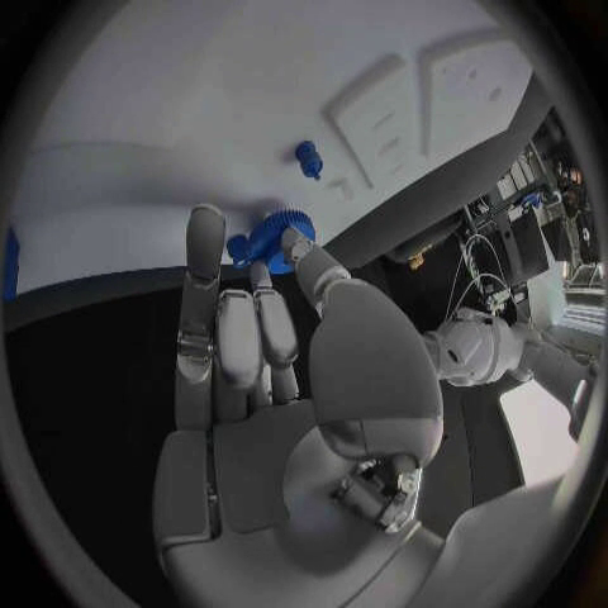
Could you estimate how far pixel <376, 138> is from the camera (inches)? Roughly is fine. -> about 4 in
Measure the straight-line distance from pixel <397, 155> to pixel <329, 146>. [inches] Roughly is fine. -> about 3 in
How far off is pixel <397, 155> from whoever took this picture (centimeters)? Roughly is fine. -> about 12 cm
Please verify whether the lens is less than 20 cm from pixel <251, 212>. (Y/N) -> Y
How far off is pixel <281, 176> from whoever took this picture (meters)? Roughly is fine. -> about 0.11 m
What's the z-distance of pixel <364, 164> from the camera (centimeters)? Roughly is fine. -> about 12 cm
